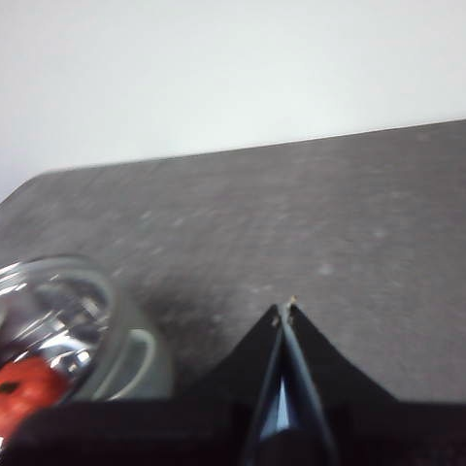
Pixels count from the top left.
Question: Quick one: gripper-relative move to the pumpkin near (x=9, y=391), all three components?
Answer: left 23.2 centimetres / down 18.9 centimetres / forward 18.3 centimetres

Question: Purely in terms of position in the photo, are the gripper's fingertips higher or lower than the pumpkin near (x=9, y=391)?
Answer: higher

